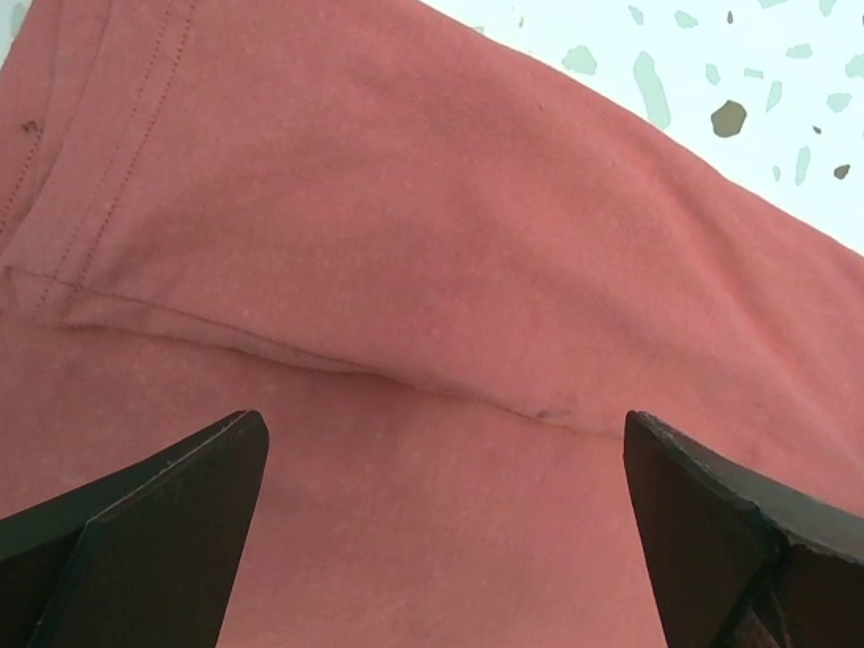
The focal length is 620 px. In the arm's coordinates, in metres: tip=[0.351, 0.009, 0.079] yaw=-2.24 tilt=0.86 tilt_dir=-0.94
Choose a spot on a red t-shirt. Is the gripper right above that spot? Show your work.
Red t-shirt: pixel (435, 223)
Spot straight below the gripper: (388, 388)
Error right in the image ≈ 0.015 m
Error up in the image ≈ 0.058 m
Image right, in the arm's axes = (cos(yaw), sin(yaw)) = (cos(-2.24), sin(-2.24)) = (-0.620, -0.784)
Image up, in the arm's axes = (-sin(yaw), cos(yaw)) = (0.784, -0.620)
Move = error right × image right + error up × image up = 0.015 × (-0.620, -0.784) + 0.058 × (0.784, -0.620) = (0.036, -0.048) m
Target = tip + move = (0.351, 0.009) + (0.036, -0.048) = (0.387, -0.039) m
Length of the move = √(0.036² + (-0.048)²) = 0.060 m
Lined up (within 0.02 m)? 0.060 ≥ 0.02, so no
